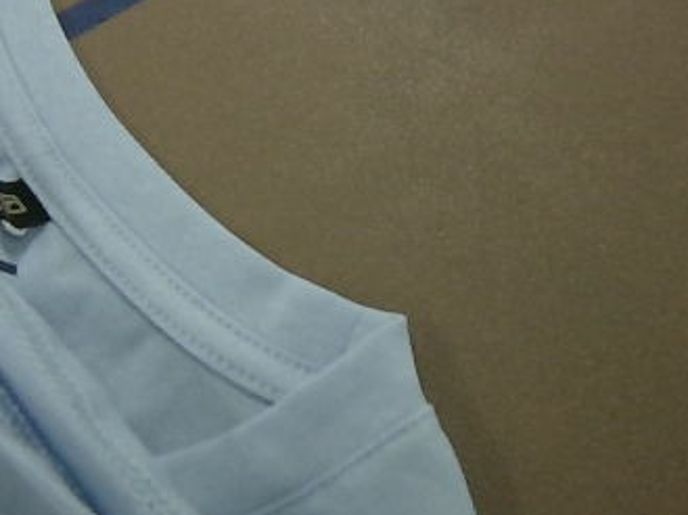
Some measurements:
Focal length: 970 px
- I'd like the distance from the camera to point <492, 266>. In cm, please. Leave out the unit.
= 19.3
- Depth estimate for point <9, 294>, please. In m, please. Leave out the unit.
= 0.208
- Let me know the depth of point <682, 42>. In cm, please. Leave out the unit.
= 20.5
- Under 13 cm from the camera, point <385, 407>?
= no
